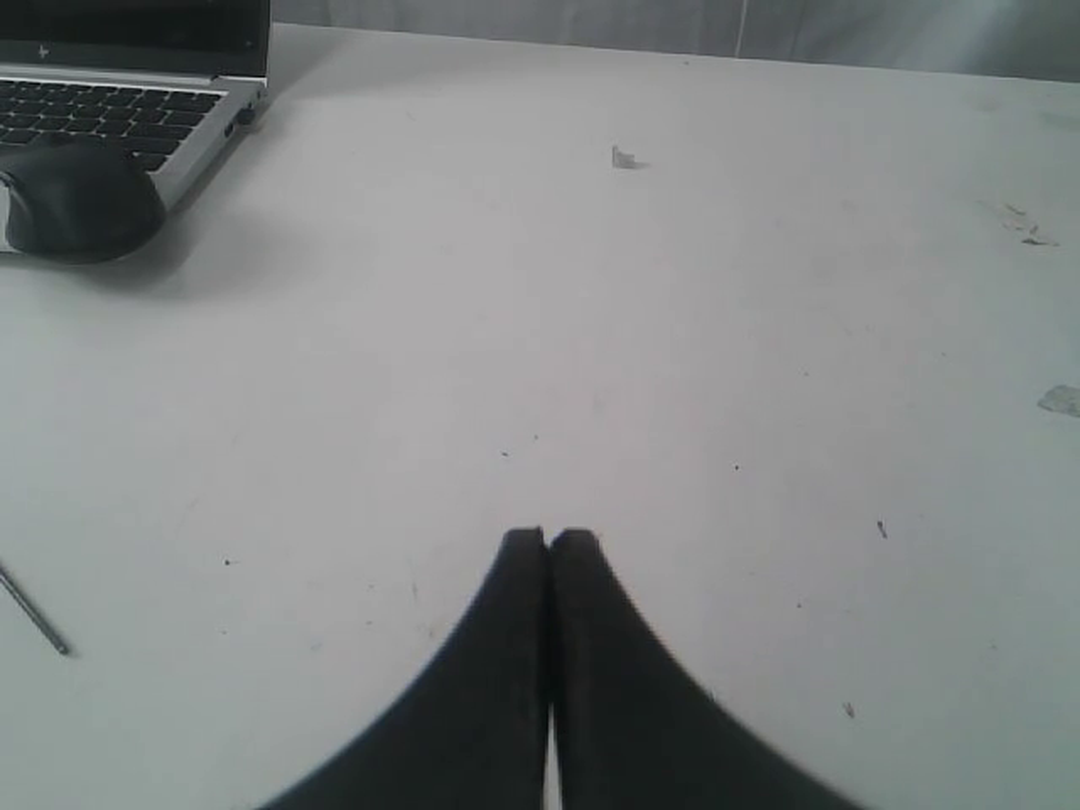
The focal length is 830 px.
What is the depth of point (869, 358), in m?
0.373
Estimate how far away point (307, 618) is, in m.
0.256
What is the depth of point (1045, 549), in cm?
29.3
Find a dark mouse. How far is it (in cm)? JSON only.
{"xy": [76, 199], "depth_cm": 36.6}
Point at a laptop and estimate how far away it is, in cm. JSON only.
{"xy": [125, 86], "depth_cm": 51.3}
